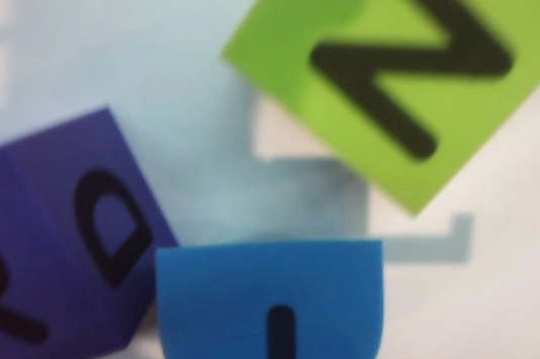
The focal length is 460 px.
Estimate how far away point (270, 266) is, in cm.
10.1
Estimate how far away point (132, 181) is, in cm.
13.4
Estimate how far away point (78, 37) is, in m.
0.128
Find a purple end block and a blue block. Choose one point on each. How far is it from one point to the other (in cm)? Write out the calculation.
Purple end block: pixel (76, 223), depth ≈ 10.2 cm
Blue block: pixel (270, 325), depth ≈ 9.9 cm
Difference across the image ≈ 4.9 cm
Depth difference = 10.2 − 9.9 = 0.3 cm
Total distance = √(difference across the image² + depth difference²) = √(4.9² + 0.3²) = 4.9 cm
